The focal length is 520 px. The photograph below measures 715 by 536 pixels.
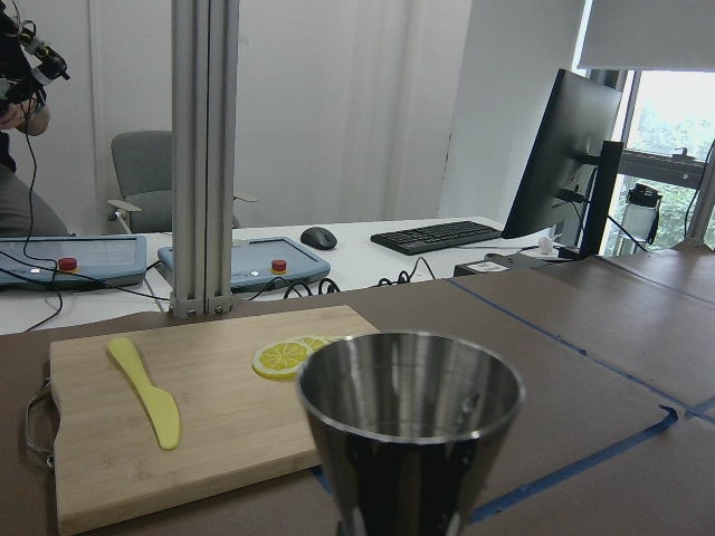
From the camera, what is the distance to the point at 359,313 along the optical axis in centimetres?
68.2

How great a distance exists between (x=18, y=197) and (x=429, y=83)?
1813 mm

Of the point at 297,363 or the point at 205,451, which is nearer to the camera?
the point at 205,451

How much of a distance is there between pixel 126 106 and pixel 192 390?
7.023ft

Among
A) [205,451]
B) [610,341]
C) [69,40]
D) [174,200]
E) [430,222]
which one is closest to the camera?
[205,451]

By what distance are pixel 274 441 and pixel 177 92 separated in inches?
14.08

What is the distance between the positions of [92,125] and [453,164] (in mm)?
1591

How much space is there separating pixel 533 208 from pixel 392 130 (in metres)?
1.761

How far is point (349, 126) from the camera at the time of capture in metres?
2.865

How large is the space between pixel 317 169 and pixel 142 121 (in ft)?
3.033

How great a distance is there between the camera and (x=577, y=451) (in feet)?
1.485

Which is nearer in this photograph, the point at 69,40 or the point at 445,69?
the point at 69,40

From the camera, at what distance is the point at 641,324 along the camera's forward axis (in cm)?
75.5

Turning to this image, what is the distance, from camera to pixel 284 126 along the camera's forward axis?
266.1 centimetres

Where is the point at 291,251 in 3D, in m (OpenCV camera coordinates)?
(-0.146, -0.042, 1.131)

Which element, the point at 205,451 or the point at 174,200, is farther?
the point at 174,200

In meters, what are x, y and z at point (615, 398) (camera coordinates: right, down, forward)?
(0.270, 0.134, 0.547)

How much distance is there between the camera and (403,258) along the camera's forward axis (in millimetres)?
1274

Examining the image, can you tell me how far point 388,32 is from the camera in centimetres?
255.5

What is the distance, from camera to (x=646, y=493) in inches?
16.18

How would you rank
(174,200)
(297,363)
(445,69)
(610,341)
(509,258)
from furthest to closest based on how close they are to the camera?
(445,69) > (509,258) > (610,341) > (174,200) > (297,363)

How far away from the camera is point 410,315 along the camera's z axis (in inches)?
27.41

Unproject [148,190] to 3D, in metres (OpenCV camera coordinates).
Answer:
(-0.881, -0.338, 2.177)
